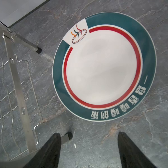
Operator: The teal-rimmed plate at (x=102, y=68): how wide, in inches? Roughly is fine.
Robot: 8 inches
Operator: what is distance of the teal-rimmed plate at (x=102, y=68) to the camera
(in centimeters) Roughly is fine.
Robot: 19 centimeters
